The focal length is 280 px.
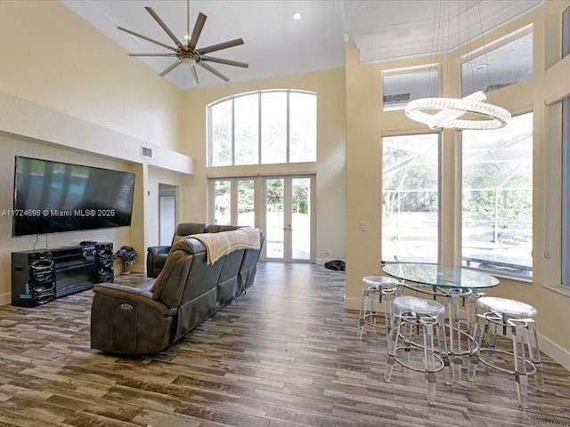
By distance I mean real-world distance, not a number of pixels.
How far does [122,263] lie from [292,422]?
18.5ft

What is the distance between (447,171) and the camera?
3676 millimetres

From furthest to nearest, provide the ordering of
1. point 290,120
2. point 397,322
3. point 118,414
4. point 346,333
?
1. point 290,120
2. point 346,333
3. point 397,322
4. point 118,414

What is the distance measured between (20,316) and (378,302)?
480 centimetres

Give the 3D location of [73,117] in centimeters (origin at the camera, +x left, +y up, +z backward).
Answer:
(352, 159, -464)

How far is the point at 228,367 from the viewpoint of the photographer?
97.4 inches

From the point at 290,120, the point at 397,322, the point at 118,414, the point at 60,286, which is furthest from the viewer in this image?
the point at 290,120

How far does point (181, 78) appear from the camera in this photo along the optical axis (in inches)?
316

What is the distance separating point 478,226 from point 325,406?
2.90 metres

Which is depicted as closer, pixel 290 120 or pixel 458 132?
pixel 458 132

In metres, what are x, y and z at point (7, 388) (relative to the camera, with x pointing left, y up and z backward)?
(2.16, -1.36, -2.17)

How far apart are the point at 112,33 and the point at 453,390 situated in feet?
26.0

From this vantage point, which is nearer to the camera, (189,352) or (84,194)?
(189,352)

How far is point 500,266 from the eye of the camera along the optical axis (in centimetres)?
334

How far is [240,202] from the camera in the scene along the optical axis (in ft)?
26.9

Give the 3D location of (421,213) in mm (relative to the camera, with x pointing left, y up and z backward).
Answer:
(-1902, -6, -3885)

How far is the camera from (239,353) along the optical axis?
8.95 ft

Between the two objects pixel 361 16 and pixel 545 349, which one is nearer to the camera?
pixel 545 349

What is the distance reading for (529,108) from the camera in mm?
3014

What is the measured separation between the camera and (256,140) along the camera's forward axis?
8.19m

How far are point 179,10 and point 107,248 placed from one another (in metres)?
4.80

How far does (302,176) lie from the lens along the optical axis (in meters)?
7.78

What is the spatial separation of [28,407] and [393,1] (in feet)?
16.4
